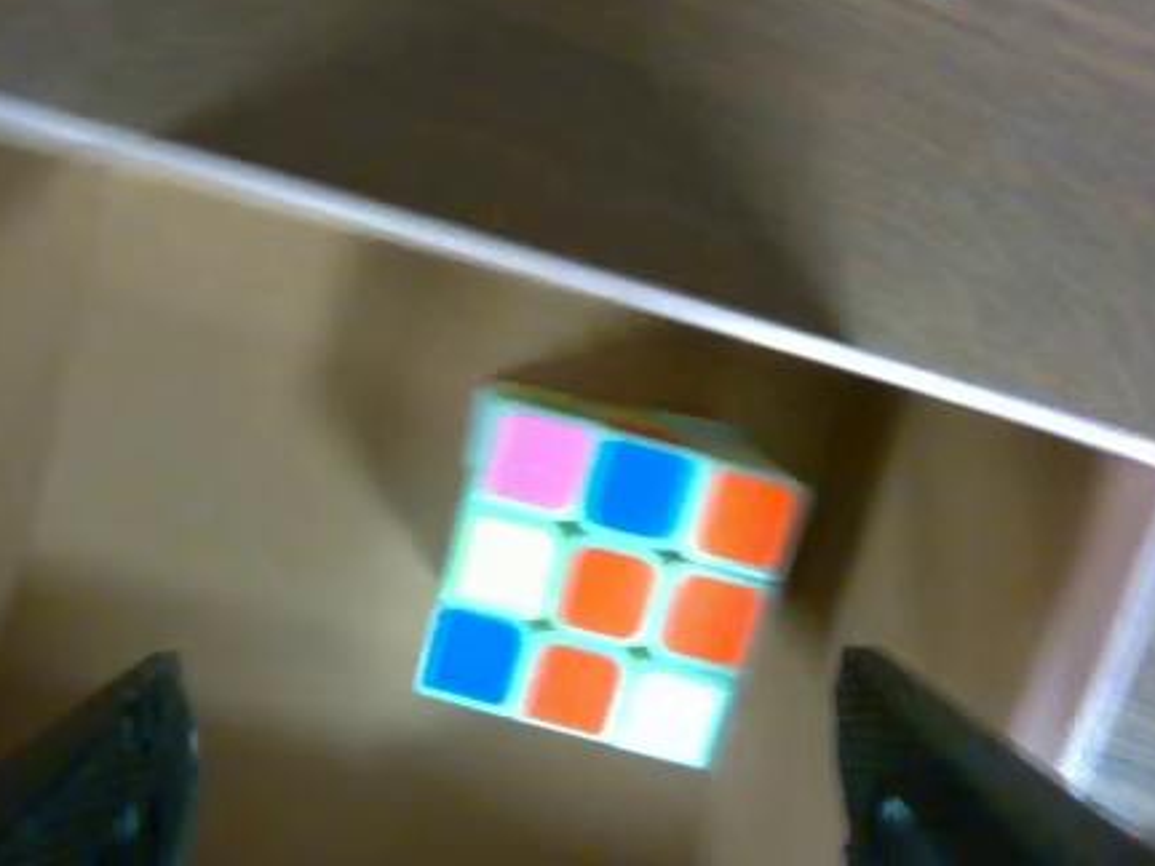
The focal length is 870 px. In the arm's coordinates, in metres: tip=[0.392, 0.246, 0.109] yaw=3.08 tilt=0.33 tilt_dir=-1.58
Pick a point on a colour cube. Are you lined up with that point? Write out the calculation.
Colour cube: at (632, 517)
Where the gripper would land: (495, 541)
Gap right in the picture ≈ 0.024 m
Gap up in the picture ≈ 0.005 m
Picture right, in the arm's axes = (cos(yaw), sin(yaw)) = (cos(3.08), sin(3.08)) = (-0.998, 0.062)
Picture up, in the arm's axes = (-sin(yaw), cos(yaw)) = (-0.062, -0.998)
Move = gap right × picture right + gap up × picture up = 0.024 × (-0.998, 0.062) + 0.005 × (-0.062, -0.998) = (-0.024, -0.004) m
New position = tip + move = (0.392, 0.246) + (-0.024, -0.004) = (0.368, 0.242) m
Distance to move = √((-0.024)² + (-0.004)²) = 0.024 m
Lined up (within 0.02 m)? 0.024 ≥ 0.02, so no
